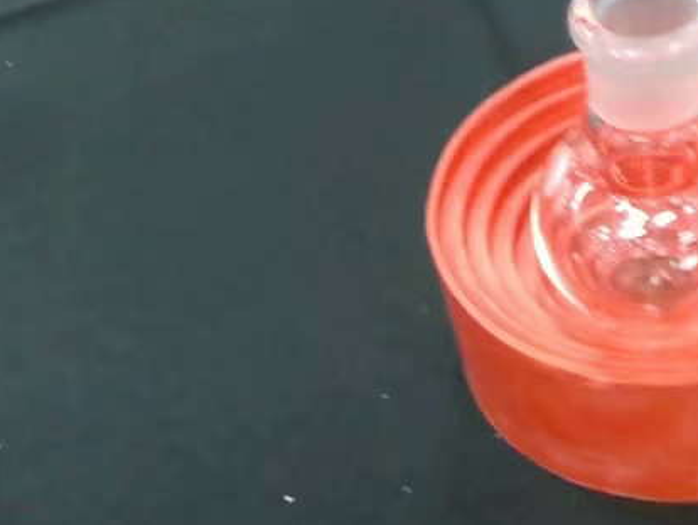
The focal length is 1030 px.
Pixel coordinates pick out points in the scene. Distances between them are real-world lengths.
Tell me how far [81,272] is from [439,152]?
11.0 centimetres

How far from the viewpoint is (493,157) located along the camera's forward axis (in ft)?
0.769

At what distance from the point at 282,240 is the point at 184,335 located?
0.127 ft

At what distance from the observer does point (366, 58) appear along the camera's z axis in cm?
33.6

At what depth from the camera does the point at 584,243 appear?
0.699 ft

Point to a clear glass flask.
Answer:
(655,176)

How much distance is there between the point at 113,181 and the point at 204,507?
12.2 centimetres

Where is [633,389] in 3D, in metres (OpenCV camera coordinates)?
(0.052, 0.023, 0.188)

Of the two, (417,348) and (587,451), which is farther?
(417,348)

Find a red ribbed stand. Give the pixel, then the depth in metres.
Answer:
(668, 387), 0.185 metres

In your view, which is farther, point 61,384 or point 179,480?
point 61,384

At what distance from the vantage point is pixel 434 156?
0.987 ft

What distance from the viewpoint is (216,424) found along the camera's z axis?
0.854ft

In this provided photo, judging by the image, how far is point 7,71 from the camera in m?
0.376

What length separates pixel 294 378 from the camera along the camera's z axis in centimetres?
26.3

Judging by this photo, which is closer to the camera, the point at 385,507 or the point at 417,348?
the point at 385,507

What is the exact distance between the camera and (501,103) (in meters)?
0.237

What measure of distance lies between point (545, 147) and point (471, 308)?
0.171ft

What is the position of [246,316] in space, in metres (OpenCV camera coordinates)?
(-0.028, 0.015, 0.279)
